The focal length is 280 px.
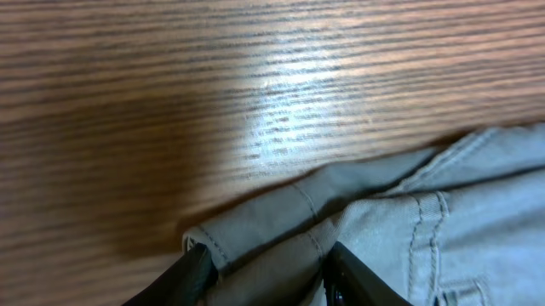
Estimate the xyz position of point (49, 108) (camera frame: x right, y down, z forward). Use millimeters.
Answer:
(-72, -15, 88)

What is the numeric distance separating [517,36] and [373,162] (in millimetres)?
84

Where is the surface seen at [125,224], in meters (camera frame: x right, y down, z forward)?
(-0.053, 0.025, 0.098)

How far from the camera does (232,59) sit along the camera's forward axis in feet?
0.318

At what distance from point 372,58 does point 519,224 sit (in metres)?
0.095

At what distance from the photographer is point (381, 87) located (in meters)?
0.109

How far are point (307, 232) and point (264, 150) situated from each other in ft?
0.114

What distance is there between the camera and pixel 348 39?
0.104m

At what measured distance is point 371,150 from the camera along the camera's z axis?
0.366ft

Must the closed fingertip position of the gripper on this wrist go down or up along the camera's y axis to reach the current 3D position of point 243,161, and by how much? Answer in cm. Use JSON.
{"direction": "up", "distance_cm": 3.1}

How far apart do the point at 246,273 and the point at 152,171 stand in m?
0.048

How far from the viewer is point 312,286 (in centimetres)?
9.3

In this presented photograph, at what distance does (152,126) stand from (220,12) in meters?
0.046

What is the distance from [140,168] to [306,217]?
63mm

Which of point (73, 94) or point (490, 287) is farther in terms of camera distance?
point (490, 287)

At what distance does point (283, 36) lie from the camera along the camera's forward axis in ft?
0.325

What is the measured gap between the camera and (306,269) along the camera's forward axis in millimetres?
93

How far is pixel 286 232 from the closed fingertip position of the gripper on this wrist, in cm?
1.1

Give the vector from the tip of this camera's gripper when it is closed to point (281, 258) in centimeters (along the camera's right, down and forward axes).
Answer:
(0.4, 0.2, -0.1)

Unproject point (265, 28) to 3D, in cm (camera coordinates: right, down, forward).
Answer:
(-0.3, -4.4, 9.8)

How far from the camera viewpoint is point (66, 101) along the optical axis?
0.089 m

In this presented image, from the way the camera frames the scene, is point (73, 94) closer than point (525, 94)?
Yes

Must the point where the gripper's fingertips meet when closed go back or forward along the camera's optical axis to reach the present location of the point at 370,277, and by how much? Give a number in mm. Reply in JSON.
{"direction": "back", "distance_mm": 29}

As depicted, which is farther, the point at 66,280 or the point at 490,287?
the point at 490,287

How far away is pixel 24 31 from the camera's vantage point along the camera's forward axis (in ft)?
0.277
